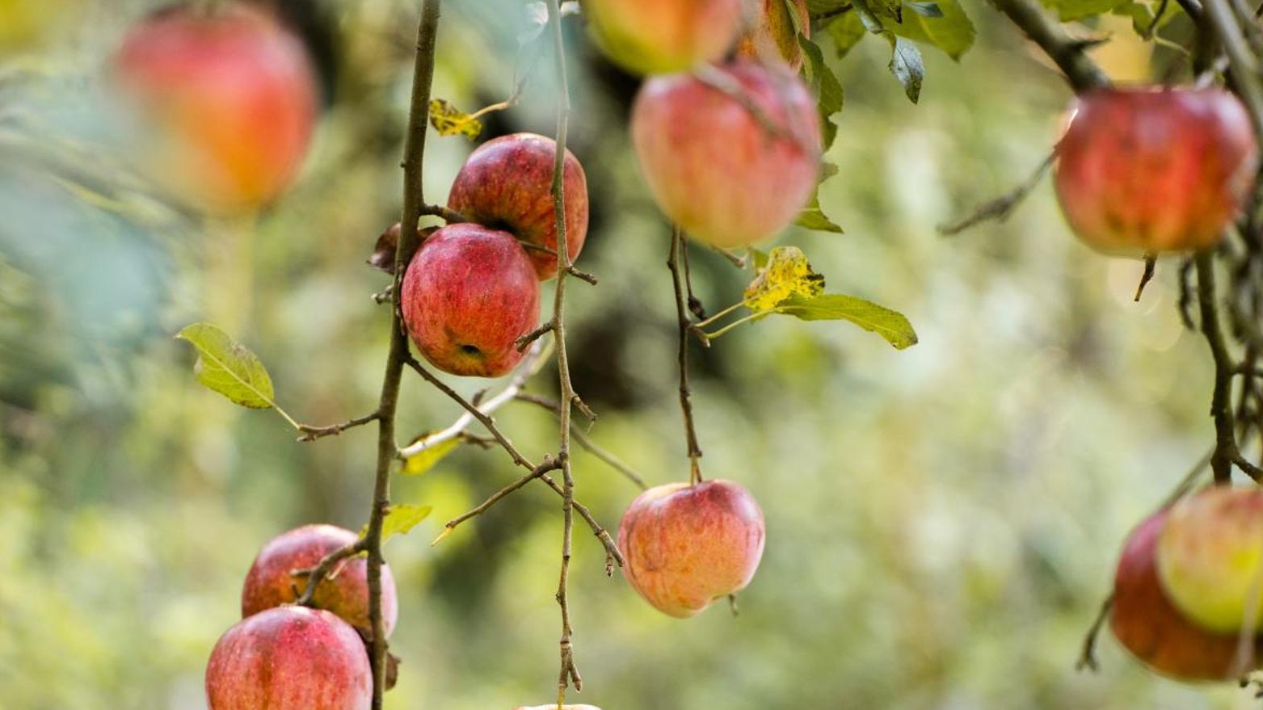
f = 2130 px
The ripe red apple located at (1155, 168) is at a depth of seven hundred twenty-two millimetres.
Relative to the camera, the green leaf located at (852, 315) sits at a depth of one thousand seven millimetres.
Looking through the camera, the surface at (263, 162) is about seven hundred eighteen millimetres away.
The estimated depth of the surface at (17, 3) from the camera is six hundred twenty-six millimetres.
The photo places the surface at (1200, 651) at a depth of seven hundred eighty-four millimetres.
